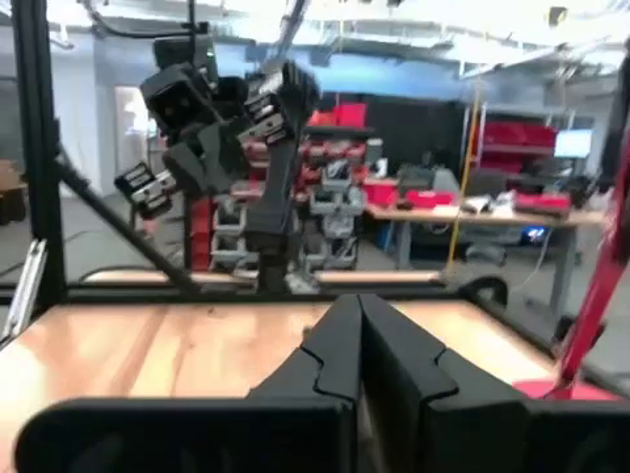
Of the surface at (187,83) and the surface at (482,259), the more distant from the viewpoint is the surface at (482,259).
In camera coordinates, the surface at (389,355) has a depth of 0.07m.
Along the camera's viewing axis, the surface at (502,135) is 4.13m out.
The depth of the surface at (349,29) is 4.52m.
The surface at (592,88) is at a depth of 4.63m.
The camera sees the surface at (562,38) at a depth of 4.36m.
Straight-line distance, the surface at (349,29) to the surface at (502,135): 1.95m.
